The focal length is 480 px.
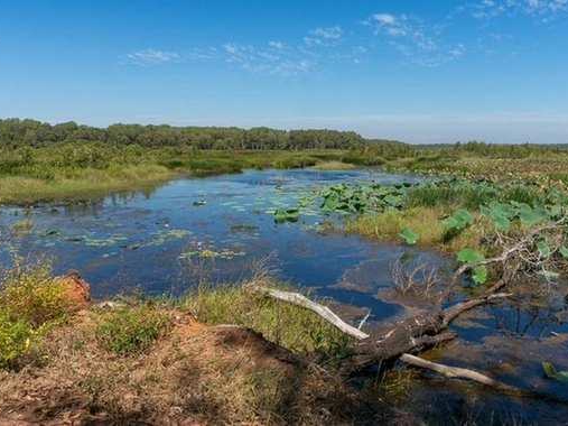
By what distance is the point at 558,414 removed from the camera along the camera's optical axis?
15.7ft

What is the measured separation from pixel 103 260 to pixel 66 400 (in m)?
7.38

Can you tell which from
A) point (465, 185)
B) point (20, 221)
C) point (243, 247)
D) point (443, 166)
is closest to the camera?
point (243, 247)

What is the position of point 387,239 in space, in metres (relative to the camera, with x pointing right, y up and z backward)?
(2.85, -0.73, -13.19)

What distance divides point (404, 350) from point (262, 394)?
2.21m

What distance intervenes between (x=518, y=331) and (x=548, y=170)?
30758 mm

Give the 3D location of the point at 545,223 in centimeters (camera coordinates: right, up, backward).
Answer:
(565, -23, -1032)

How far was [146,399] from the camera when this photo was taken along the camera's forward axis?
3747 millimetres

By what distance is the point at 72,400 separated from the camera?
361 cm

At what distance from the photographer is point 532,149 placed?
204 feet

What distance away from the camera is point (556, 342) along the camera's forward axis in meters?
6.63

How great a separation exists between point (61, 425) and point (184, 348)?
4.92 ft

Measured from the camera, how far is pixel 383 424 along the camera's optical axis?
12.5 feet

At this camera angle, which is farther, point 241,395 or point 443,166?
point 443,166

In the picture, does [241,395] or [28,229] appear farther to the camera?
[28,229]

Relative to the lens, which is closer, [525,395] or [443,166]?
[525,395]

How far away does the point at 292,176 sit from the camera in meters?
36.4

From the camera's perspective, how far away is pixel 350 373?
5.00 metres

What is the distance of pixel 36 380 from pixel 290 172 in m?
38.3

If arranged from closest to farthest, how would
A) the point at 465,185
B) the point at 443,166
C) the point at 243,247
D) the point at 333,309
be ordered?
1. the point at 333,309
2. the point at 243,247
3. the point at 465,185
4. the point at 443,166

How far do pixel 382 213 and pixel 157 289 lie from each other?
9.13 m

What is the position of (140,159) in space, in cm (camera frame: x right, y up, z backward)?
(-1063, 394, -3530)

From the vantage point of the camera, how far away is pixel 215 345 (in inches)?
191
